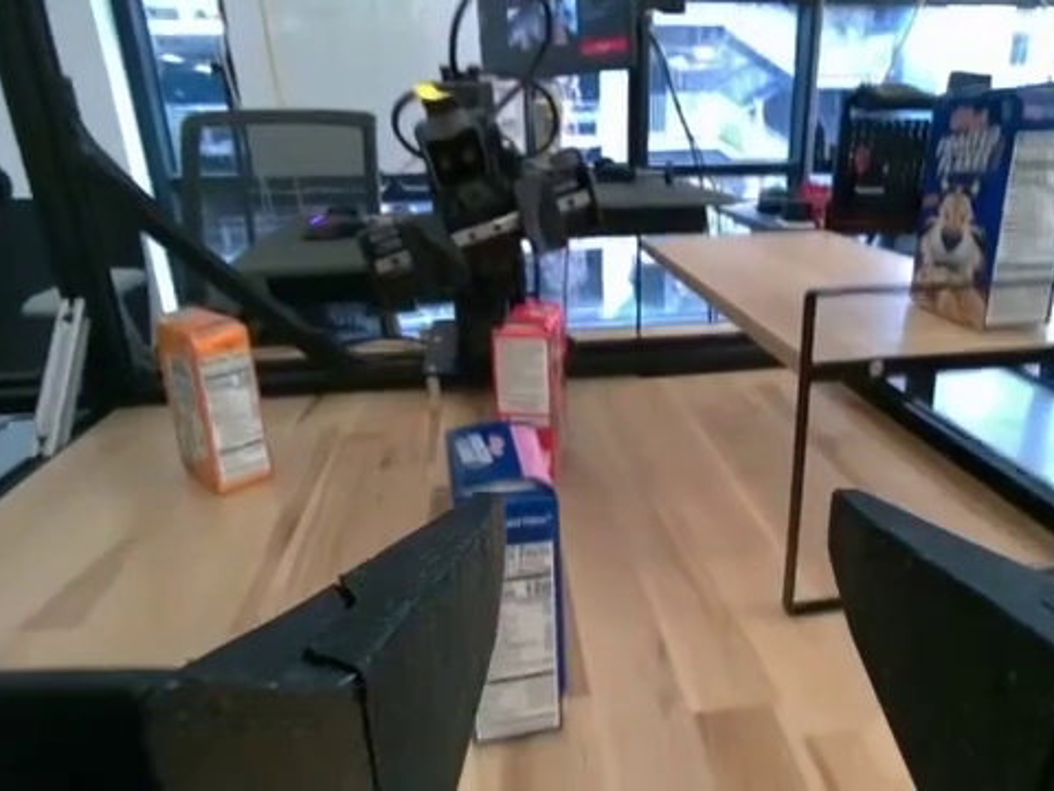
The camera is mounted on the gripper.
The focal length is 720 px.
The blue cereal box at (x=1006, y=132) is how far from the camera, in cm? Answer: Its depth is about 35.3 centimetres.
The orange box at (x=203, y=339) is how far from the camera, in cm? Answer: Its depth is about 49.3 centimetres.
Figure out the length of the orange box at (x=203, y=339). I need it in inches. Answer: I'd guess 5.3 inches.
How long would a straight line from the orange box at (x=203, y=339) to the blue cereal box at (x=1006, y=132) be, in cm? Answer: It's about 50.9 centimetres.
